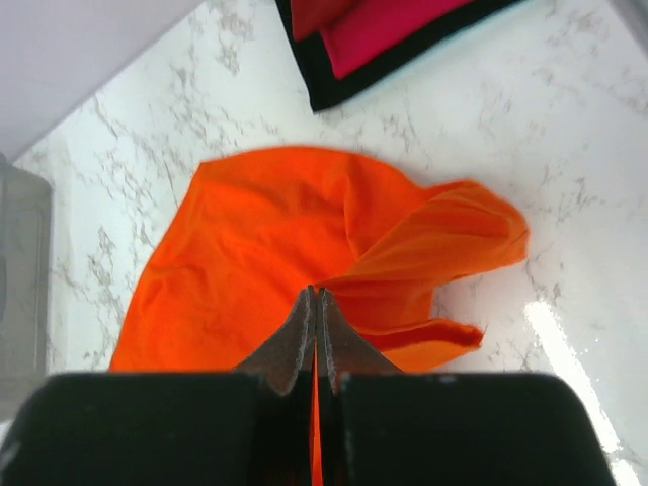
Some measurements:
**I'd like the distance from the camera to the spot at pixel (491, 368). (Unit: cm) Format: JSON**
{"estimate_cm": 35.9}

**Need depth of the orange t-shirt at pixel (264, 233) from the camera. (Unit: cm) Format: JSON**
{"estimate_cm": 43.7}

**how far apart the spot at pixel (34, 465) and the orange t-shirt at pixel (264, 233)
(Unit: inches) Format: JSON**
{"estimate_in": 16.2}

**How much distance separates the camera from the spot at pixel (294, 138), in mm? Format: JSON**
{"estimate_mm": 471}

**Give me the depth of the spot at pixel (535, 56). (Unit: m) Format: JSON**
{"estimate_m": 0.368}

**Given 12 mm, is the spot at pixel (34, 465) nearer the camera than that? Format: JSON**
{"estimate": false}

